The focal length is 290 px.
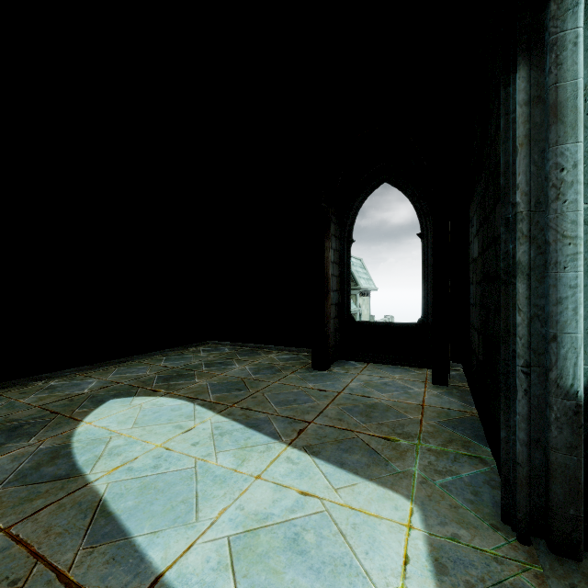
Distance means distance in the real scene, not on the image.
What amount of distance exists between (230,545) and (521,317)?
2311 mm

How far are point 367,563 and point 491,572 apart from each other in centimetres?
69

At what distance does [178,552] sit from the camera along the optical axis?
1.78 m

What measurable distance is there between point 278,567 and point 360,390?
333 cm

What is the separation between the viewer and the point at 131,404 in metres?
4.16

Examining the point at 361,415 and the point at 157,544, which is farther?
the point at 361,415

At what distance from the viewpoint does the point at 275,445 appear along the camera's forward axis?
10.0 ft

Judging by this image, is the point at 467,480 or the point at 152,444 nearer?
the point at 467,480

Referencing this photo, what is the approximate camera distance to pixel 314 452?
2.91 metres

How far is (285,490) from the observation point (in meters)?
2.35

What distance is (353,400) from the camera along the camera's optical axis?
14.3 ft

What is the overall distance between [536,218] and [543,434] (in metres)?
1.33

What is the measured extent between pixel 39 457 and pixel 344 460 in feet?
9.54

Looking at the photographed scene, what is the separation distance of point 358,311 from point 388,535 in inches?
817

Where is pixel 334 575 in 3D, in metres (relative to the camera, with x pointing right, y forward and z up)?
(0.23, 1.64, -1.57)

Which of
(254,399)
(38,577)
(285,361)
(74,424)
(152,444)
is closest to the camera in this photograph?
(38,577)

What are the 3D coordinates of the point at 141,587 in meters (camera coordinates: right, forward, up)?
(-0.82, 1.57, -1.57)

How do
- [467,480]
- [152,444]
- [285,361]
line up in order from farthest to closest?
[285,361], [152,444], [467,480]

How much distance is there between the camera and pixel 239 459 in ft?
9.12

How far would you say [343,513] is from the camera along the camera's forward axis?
6.90 ft

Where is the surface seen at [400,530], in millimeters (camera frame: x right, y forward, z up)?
(703, 1948, -1568)

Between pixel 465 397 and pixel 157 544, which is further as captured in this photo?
pixel 465 397

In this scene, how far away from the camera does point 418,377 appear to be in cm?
554
